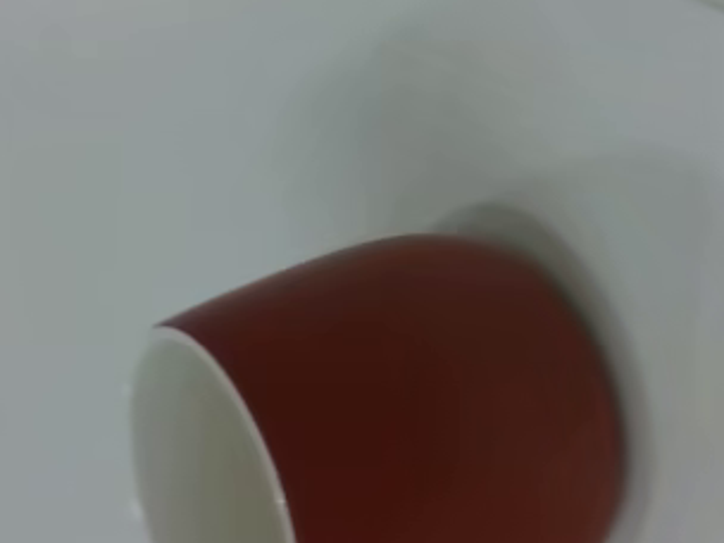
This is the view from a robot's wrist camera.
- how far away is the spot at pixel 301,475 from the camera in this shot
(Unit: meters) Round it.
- Approximately 0.27 meters
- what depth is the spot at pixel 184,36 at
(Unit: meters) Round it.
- Approximately 0.46 meters
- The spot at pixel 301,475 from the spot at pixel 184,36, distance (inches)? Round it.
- Approximately 9 inches
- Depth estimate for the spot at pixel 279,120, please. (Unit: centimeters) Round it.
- Approximately 42 centimeters
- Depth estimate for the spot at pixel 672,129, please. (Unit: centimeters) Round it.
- Approximately 29 centimeters
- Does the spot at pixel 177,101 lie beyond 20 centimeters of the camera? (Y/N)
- Y
